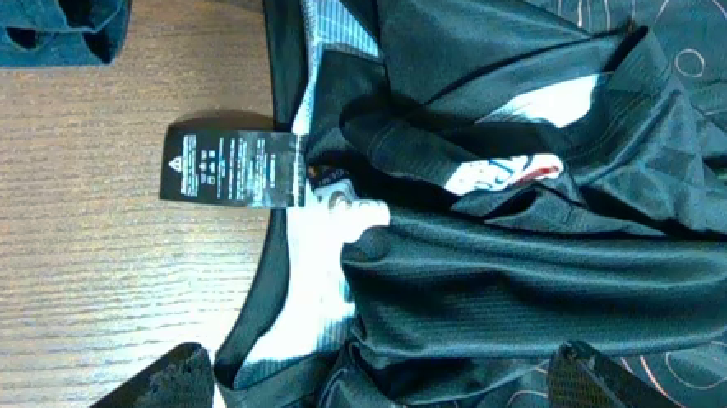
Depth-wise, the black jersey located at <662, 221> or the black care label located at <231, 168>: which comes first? the black care label
